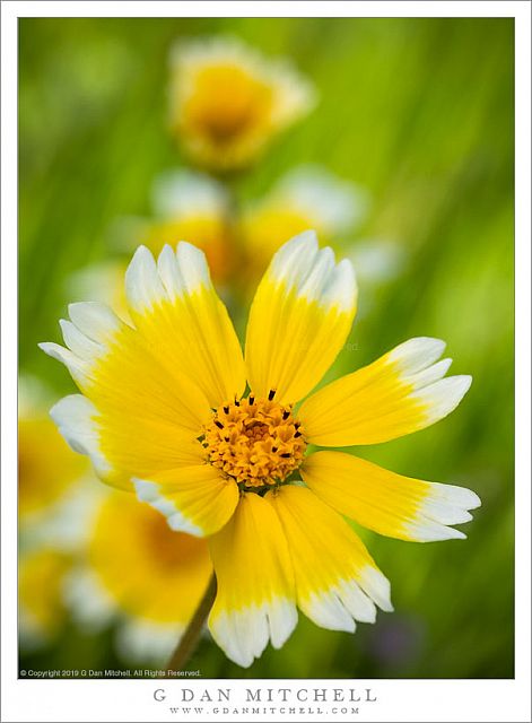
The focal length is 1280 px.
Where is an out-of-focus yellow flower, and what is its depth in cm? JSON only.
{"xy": [139, 577], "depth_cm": 16.3}
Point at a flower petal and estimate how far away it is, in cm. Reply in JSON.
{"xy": [127, 400], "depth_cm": 12.6}
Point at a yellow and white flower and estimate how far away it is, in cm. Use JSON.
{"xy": [258, 435], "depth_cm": 12.5}
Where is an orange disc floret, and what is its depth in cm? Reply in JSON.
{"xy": [254, 441], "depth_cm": 12.5}
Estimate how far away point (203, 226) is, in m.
0.18
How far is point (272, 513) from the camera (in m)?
0.12
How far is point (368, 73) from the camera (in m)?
0.19
